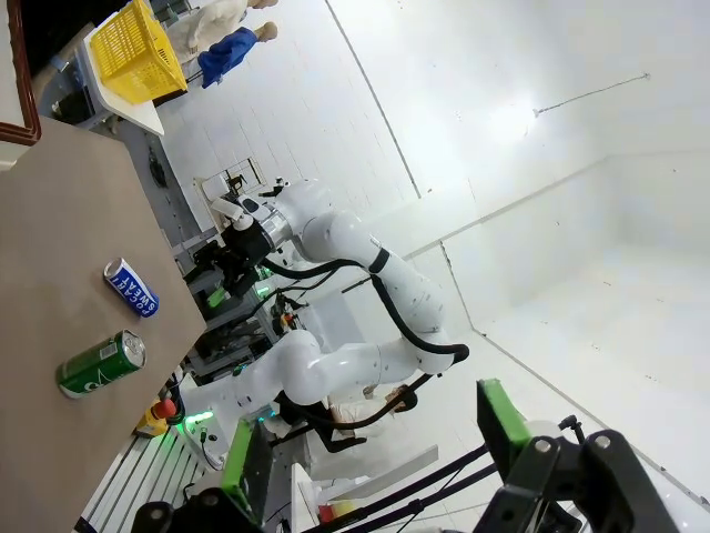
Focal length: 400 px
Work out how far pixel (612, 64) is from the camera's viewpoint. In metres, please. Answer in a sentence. The camera sees pixel (612, 64) at a depth of 3.33 metres.
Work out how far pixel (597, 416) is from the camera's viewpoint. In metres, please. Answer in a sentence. The camera sees pixel (597, 416) at a depth of 2.26 metres.
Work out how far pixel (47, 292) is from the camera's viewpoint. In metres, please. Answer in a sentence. The camera sees pixel (47, 292) at a depth of 0.45 metres.
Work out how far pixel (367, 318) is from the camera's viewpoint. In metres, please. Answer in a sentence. The camera sees pixel (367, 318) at a depth of 4.37 metres.
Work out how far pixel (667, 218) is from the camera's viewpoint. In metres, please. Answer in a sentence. The camera sees pixel (667, 218) at a depth of 3.61 metres.
